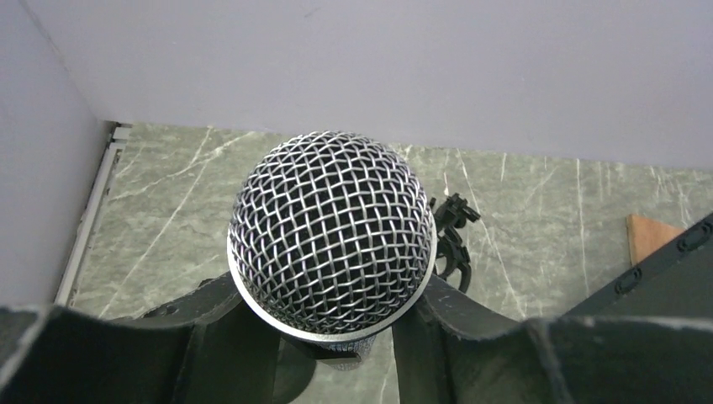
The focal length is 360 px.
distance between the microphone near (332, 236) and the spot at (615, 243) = 68.9 cm.
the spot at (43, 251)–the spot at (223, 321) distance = 52.1 cm.
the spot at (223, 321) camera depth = 7.3 cm.
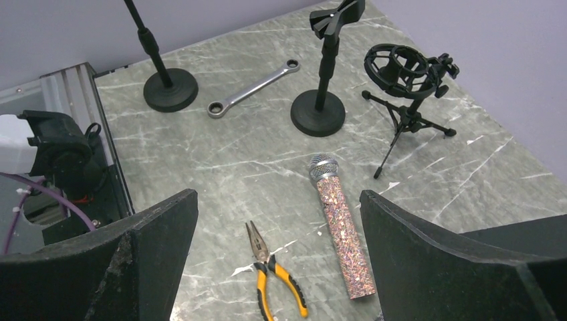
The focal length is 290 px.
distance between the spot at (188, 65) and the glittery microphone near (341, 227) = 48.2 cm.
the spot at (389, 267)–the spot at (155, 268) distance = 8.4 cm.
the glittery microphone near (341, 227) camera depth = 44.1 cm.
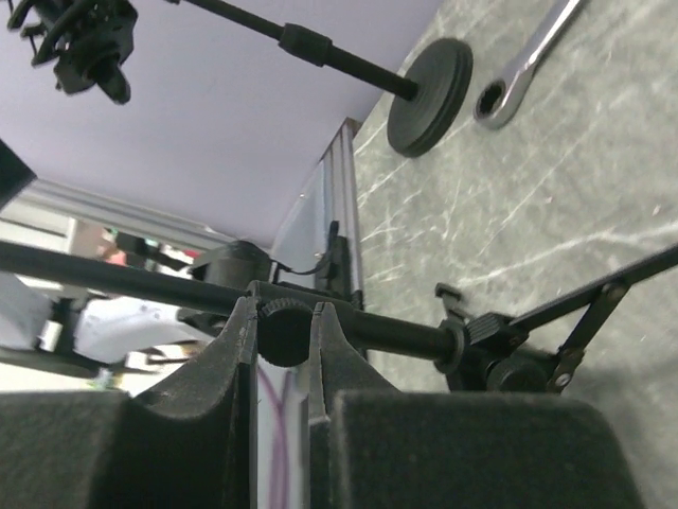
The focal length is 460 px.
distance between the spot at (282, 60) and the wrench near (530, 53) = 33.8 cm.
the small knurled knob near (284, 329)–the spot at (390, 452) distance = 11.1 cm.
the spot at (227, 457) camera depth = 6.6 cm.
